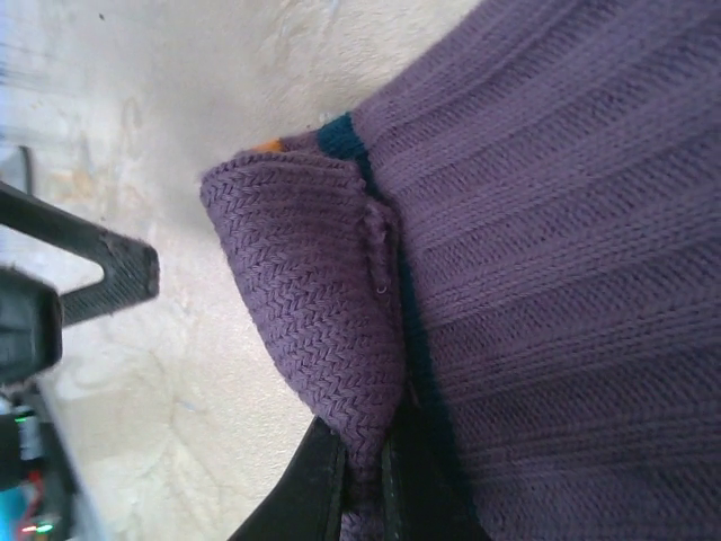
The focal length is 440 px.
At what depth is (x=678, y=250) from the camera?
0.209 feet

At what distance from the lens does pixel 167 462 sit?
0.202 metres

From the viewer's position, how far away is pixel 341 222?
0.299ft

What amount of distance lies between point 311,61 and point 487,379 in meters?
0.093

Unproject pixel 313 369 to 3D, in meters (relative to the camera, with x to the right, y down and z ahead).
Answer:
(-0.008, 0.018, 0.077)

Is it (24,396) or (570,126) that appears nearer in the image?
(570,126)

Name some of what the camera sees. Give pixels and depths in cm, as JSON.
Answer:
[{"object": "sock", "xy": [541, 282], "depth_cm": 7.7}]

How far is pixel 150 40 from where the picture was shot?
199 millimetres

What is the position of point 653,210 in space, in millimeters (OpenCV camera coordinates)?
(44, -9, 66)

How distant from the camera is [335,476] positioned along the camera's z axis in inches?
2.48

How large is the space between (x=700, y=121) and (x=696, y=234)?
0.016m

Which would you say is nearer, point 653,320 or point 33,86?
point 653,320

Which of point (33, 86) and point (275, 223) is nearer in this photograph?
point (275, 223)

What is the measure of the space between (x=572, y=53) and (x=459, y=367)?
0.196 ft

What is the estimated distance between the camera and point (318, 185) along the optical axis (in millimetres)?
91

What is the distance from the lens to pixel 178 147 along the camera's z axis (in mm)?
181

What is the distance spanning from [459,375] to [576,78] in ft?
0.189

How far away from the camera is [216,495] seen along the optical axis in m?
0.169
